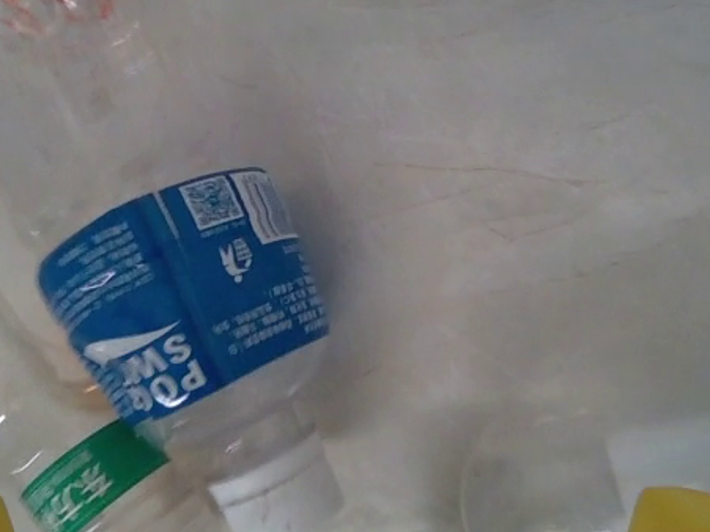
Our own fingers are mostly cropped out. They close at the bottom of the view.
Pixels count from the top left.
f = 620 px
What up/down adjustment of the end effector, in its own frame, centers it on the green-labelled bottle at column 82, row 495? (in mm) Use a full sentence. In the gripper frame, the vertical correction needed to align with the green-labelled bottle at column 82, row 495 is 50 mm down.
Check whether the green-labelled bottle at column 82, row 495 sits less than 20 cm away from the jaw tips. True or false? True
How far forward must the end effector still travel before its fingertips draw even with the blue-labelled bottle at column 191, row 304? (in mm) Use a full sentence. Moving straight along its axis, the tool tip reaches the level of the blue-labelled bottle at column 191, row 304 after 52 mm.
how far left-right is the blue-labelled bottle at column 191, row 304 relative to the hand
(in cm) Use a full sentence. Centering the tool tip on the blue-labelled bottle at column 191, row 304 calls for a sideways translation of 2.7 cm left.
